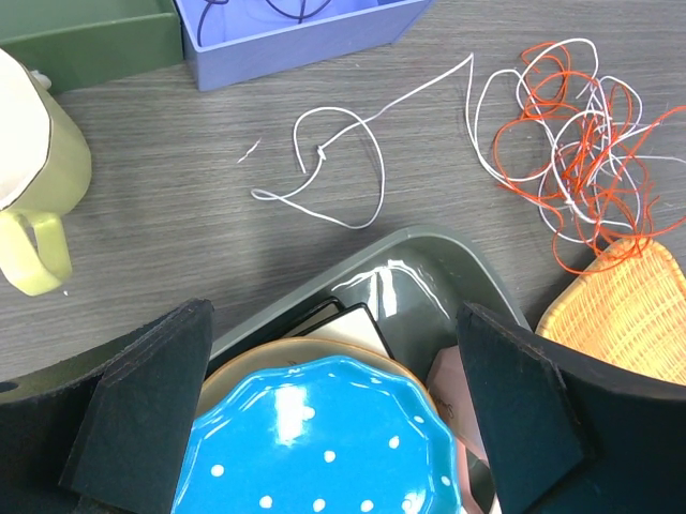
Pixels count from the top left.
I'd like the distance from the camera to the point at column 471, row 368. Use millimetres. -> around 135 millimeters
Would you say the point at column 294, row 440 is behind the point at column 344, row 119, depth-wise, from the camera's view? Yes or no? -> no
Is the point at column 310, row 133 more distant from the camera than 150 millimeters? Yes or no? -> yes
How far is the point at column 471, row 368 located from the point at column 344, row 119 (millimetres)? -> around 251 millimeters
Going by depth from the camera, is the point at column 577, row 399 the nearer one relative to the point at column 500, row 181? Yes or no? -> yes
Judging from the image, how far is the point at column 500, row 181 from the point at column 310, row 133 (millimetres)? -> around 177 millimeters
